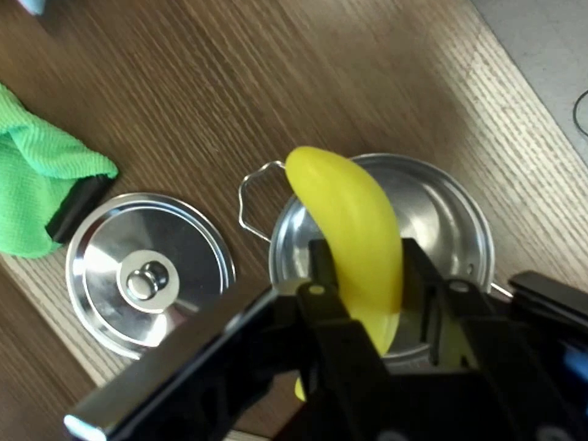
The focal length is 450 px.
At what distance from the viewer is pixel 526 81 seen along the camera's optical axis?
0.220 meters

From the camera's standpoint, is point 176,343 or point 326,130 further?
point 326,130

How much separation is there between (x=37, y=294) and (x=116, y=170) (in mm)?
98

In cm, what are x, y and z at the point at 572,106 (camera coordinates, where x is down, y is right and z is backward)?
(-23.3, 56.9, -92.0)

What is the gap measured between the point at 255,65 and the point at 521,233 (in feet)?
0.535

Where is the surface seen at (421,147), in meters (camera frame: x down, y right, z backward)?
(-0.037, 0.065, -0.231)

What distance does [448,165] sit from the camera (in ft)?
0.757

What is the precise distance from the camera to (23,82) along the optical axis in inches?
9.89

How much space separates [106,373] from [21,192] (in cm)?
12.0

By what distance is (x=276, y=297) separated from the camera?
12.7 cm

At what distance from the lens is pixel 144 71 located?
0.242 meters

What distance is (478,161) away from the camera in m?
0.229

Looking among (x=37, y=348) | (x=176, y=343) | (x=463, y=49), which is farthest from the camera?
(x=37, y=348)

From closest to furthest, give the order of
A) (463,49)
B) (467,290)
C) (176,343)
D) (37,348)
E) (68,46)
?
(176,343), (467,290), (463,49), (68,46), (37,348)

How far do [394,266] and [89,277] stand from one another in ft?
0.629

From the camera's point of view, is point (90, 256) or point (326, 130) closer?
point (326, 130)

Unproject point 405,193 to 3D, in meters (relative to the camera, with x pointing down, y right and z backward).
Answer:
(-0.014, 0.057, -0.229)

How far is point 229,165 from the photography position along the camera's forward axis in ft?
0.805

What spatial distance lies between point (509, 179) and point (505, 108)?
0.035 meters

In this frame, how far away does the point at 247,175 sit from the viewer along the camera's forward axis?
244 millimetres

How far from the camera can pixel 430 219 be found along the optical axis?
0.230 metres

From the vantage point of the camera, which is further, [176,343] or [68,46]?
[68,46]

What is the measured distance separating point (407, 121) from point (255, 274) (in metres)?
0.116
